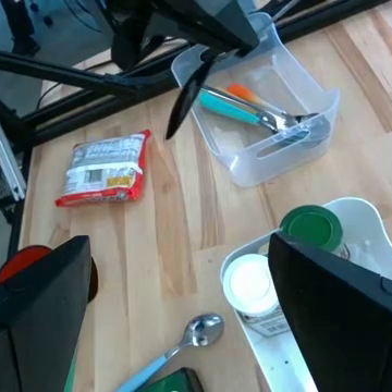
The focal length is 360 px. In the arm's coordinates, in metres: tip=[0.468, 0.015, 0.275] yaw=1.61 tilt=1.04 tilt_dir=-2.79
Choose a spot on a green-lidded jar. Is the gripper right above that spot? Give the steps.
Green-lidded jar: pixel (311, 227)
Going straight down, the gripper lands at: (310, 371)
Error right in the picture ≈ 0.034 m
Error up in the picture ≈ 0.080 m
Picture right, in the arm's axes = (cos(yaw), sin(yaw)) = (cos(1.61), sin(1.61)) = (-0.039, 0.999)
Picture up, in the arm's axes = (-sin(yaw), cos(yaw)) = (-0.999, -0.039)
Move = error right × picture right + error up × picture up = 0.034 × (-0.039, 0.999) + 0.080 × (-0.999, -0.039) = (-0.081, 0.031) m
Goal = tip + move = (0.468, 0.015) + (-0.081, 0.031) = (0.387, 0.046) m
Length of the move = √((-0.081)² + 0.031²) = 0.087 m
Lined up (within 0.02 m)? 0.087 ≥ 0.02, so no
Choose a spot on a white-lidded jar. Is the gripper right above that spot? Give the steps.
White-lidded jar: pixel (250, 282)
Going straight down, the gripper lands at: (310, 371)
Error right in the picture ≈ -0.016 m
Error up in the picture ≈ 0.047 m
Picture right, in the arm's axes = (cos(yaw), sin(yaw)) = (cos(1.61), sin(1.61)) = (-0.039, 0.999)
Picture up, in the arm's axes = (-sin(yaw), cos(yaw)) = (-0.999, -0.039)
Move = error right × picture right + error up × picture up = -0.016 × (-0.039, 0.999) + 0.047 × (-0.999, -0.039) = (-0.046, -0.018) m
Goal = tip + move = (0.468, 0.015) + (-0.046, -0.018) = (0.422, -0.003) m
Length of the move = √((-0.046)² + (-0.018)²) = 0.049 m
Lined up (within 0.02 m)? 0.049 ≥ 0.02, so no
